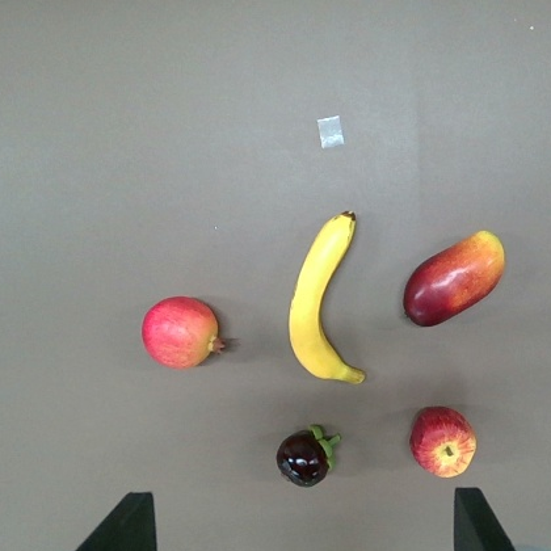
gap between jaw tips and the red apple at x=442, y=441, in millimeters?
That's about 395 mm.

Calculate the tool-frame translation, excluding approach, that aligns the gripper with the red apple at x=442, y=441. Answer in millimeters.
Move the gripper 118 mm right and 108 mm down.

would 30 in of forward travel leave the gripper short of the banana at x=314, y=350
no

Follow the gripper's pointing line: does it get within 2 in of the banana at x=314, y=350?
yes

